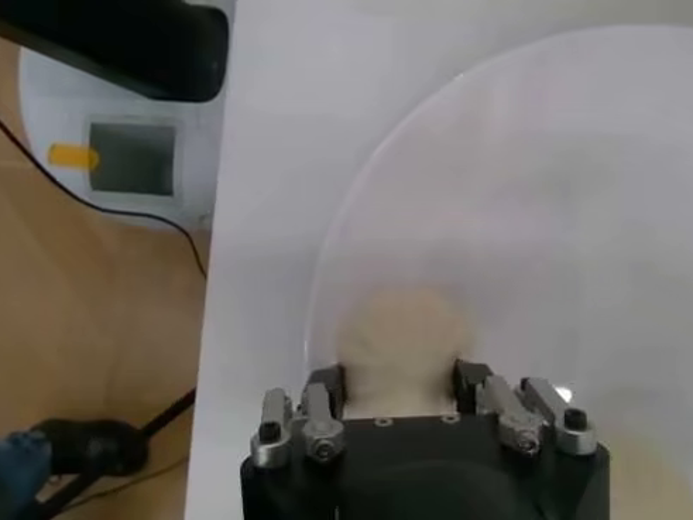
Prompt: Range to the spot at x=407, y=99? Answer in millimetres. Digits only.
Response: 258

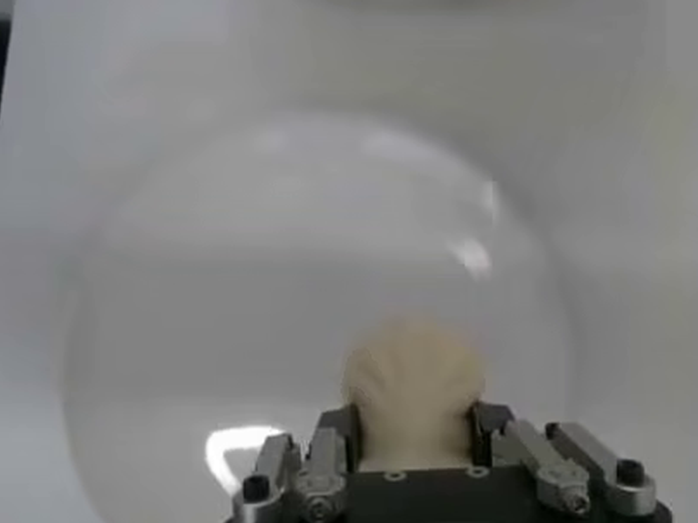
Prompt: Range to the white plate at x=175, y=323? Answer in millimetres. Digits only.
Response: 366

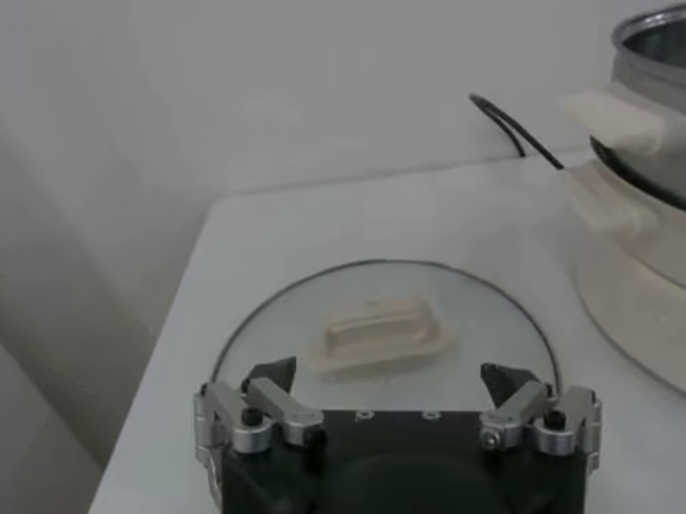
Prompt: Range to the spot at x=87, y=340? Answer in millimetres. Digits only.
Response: 794

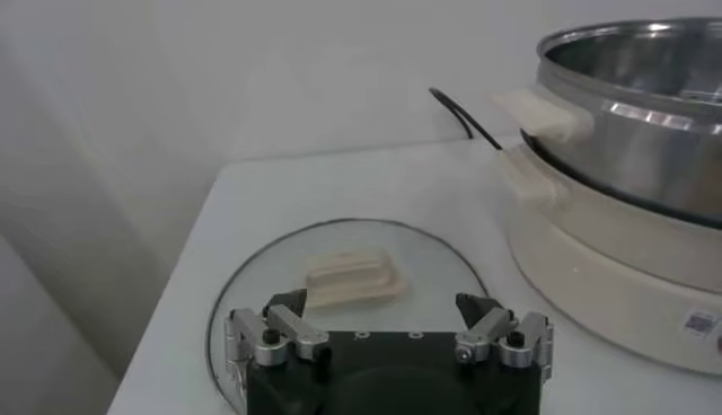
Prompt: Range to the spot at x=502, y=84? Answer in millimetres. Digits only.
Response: 621

